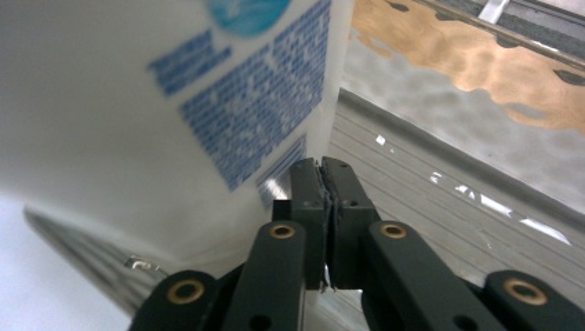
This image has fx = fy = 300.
What's the depth of the spot at pixel (447, 93) in this frame? I need it in millimetres. 155
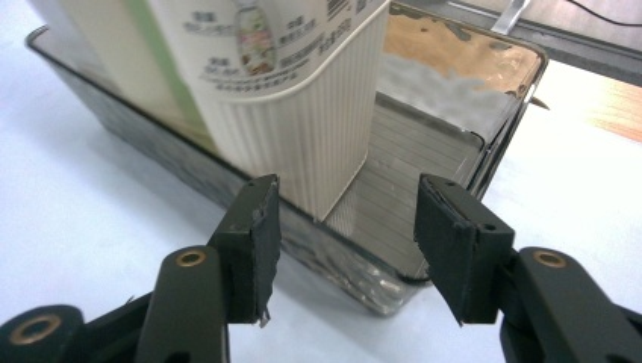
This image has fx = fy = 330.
What's the depth of the spot at pixel (59, 188) in this frame? I need it in millimetres. 229
